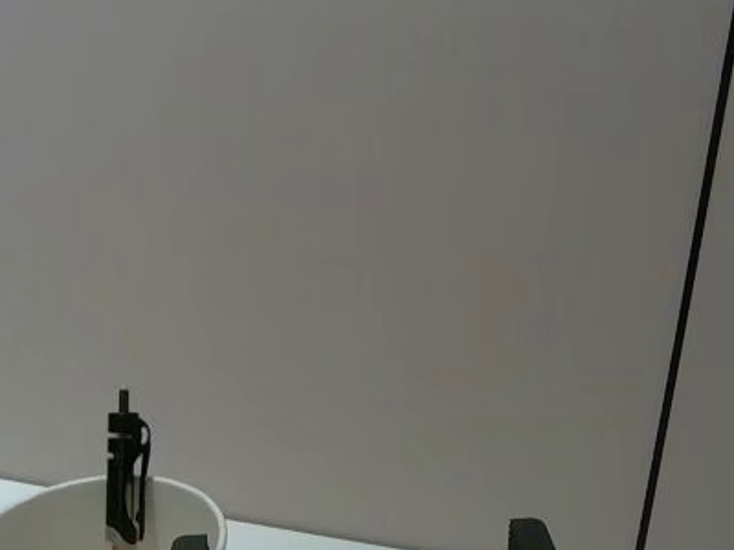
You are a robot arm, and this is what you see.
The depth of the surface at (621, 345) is 13.8 in.
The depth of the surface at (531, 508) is 15.2 in.
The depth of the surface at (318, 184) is 14.5 in.
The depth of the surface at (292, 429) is 16.1 in.
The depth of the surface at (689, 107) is 12.5 in.
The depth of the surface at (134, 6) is 14.5 in.
